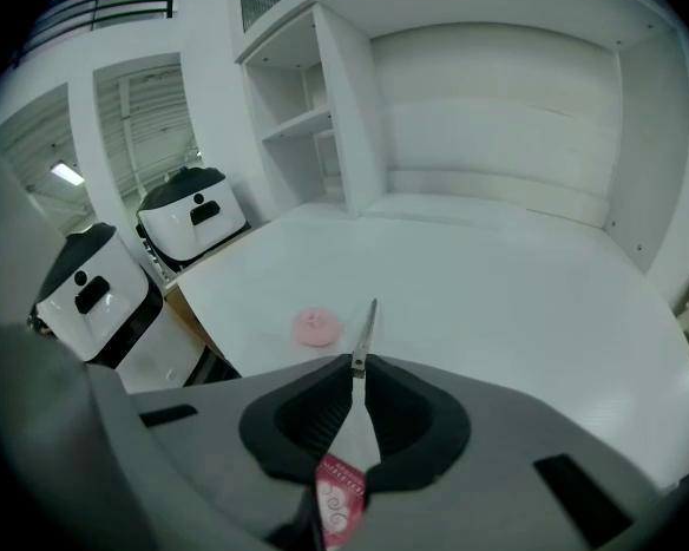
Q: Range to the spot at (394, 397)?
a: 0.076 m
b: 0.022 m
c: 0.041 m
d: 0.011 m
A: a: 0.076 m
Q: Relative to the camera, is the spot at (242, 356) nearer than the spot at (254, 254)?
a: Yes
b: No
A: a: Yes
Q: How far does the spot at (430, 365) lie from the point of view of this shot?
a: 0.046 m
b: 0.132 m
c: 0.078 m
A: b: 0.132 m
Q: Determine the additional camera distance of the spot at (202, 189) over the spot at (384, 155).
a: 0.498 m
b: 0.147 m
c: 0.271 m
d: 0.917 m
A: c: 0.271 m
Q: Compute the depth of the spot at (381, 415) in camera coordinates.
a: 0.039 m
b: 0.415 m
c: 0.189 m
d: 0.086 m
A: d: 0.086 m
